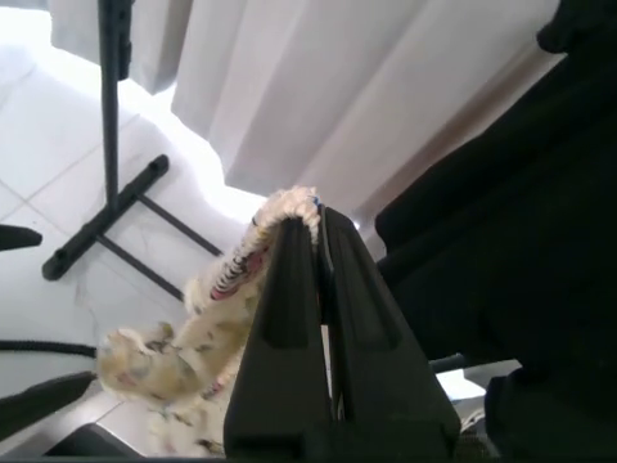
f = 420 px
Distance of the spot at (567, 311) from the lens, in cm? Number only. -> 38.0
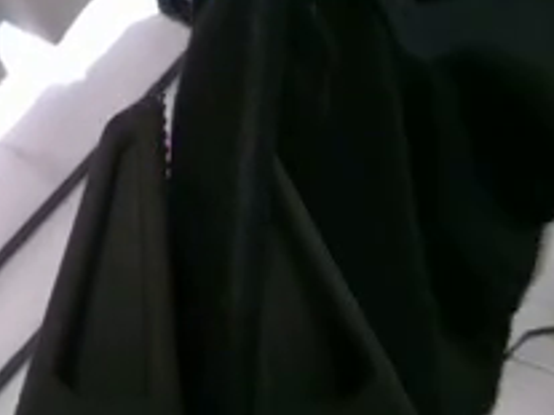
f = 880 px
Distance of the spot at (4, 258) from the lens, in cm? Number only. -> 125.4
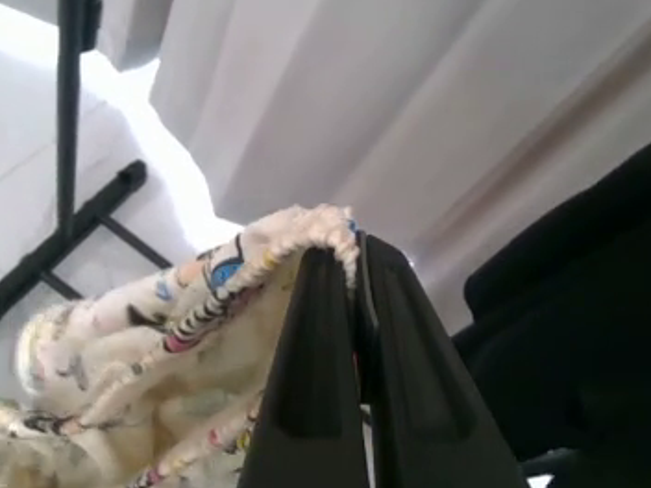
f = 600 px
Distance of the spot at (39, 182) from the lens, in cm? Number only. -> 99.6
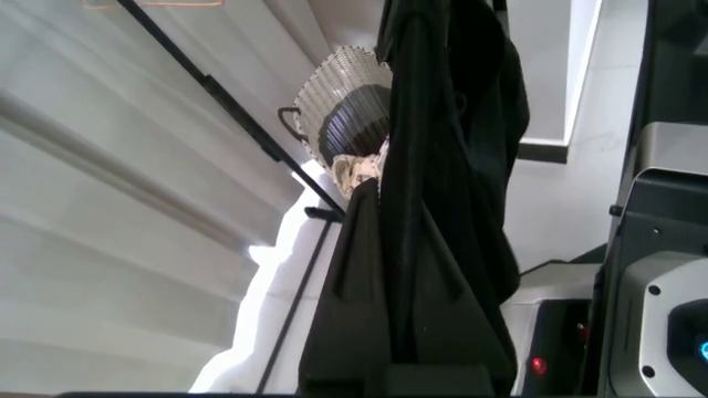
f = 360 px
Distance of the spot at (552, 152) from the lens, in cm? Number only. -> 106.5
